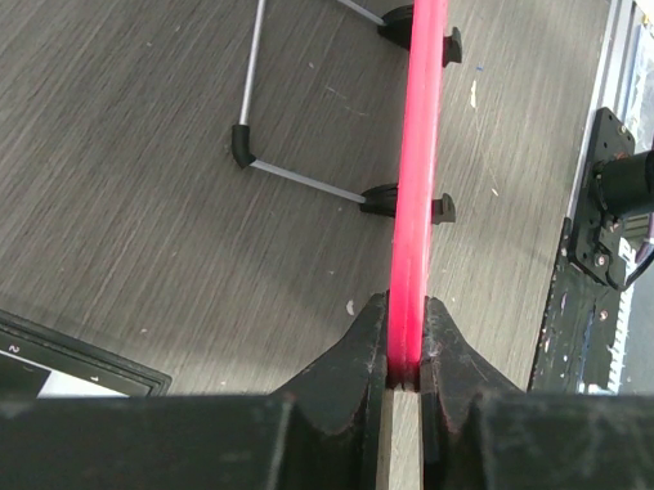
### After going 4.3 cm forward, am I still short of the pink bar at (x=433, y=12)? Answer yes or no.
no

